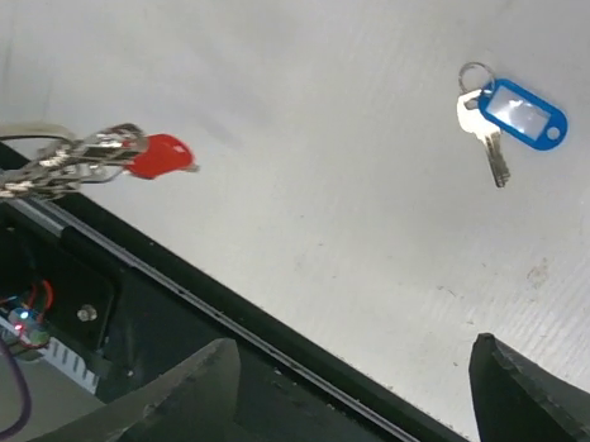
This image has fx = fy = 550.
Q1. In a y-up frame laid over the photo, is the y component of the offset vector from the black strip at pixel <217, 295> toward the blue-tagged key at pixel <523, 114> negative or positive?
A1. Positive

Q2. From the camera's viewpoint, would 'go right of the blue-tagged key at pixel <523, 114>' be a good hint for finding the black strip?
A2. No

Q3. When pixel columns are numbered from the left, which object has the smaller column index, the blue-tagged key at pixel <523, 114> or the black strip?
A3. The black strip

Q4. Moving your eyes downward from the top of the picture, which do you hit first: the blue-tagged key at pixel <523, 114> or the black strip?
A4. The blue-tagged key

